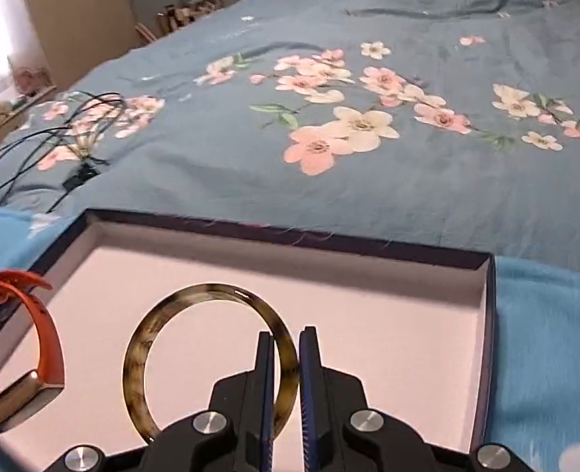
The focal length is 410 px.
The bed near (415, 81) appears at a camera distance of 0.664 metres.
The nearer to the camera, of the point at (481, 199) and the point at (571, 242), is the point at (571, 242).
The point at (442, 330) has a depth from the camera of 0.204 metres.
distance from the point at (442, 330) to the point at (571, 242) is roughly 0.226 metres
The depth of the point at (516, 61) is 0.735 metres.
Going straight from the point at (118, 361) to the bed near (415, 81) covers 0.646 metres.
The depth at the point at (93, 319) is 0.254 metres.
The depth of the point at (254, 381) is 0.090 metres.
